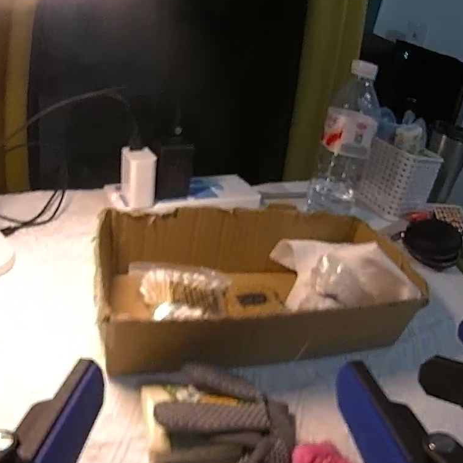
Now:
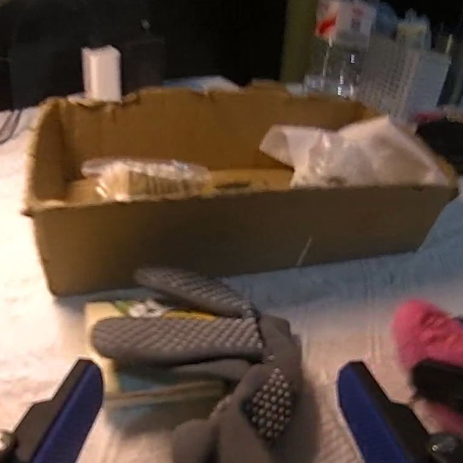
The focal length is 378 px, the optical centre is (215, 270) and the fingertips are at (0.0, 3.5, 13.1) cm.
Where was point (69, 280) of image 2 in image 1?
[125, 364]
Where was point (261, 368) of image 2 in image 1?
[269, 439]
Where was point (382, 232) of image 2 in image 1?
[364, 333]
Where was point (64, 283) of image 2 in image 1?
[120, 365]
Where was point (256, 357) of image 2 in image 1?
[266, 431]
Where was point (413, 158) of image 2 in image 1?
[393, 274]
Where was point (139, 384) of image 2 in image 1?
[184, 447]
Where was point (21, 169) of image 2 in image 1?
[65, 255]
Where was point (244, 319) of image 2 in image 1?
[257, 403]
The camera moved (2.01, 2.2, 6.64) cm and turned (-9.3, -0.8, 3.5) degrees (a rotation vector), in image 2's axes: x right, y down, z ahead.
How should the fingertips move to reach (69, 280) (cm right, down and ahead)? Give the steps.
Same point in image 1: (125, 364)
Lens distortion: small
Without the rotation = (125, 364) rotated by (9.3, 0.8, -3.5) degrees = (137, 306)
Parallax in x = 137 - 69 = 68 px
Pixels from centre = 137 - 215 = -78 px
Depth = (focal length * move right - pixels from centre * move ahead) / parallax = (378 * 2.01 - (-78) * 6.64) / 68 = (759.78 - (-517.92)) / 68 = 1277.7 / 68 = 18.8 cm
Right of the camera ≈ -7.7 cm
Down from the camera ≈ 0.6 cm
From the fingertips = (right, down, depth) - fingertips = (-7.7, 0.6, 18.8) - (0.0, 3.5, 13.1) = (-7.7, -2.9, 5.7) cm
Would the fingertips close on that exact spot? no
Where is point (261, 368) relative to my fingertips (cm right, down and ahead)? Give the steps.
Same point in image 1: (269, 439)
Lens distortion: too large to triangulate
Depth ≈ 13.6 cm
Right of the camera = (x - centre x) * depth / focal length = (261 - 215) * 13.6 / 378 = 1.7 cm
Down from the camera = (y - centre y) * depth / focal length = (368 - 270) * 13.6 / 378 = 3.5 cm
From the fingertips = (right, down, depth) - fingertips = (1.7, 3.5, 13.6) - (0.0, 3.5, 13.1) = (1.7, 0.0, 0.5) cm
Would the fingertips close on that exact spot? yes
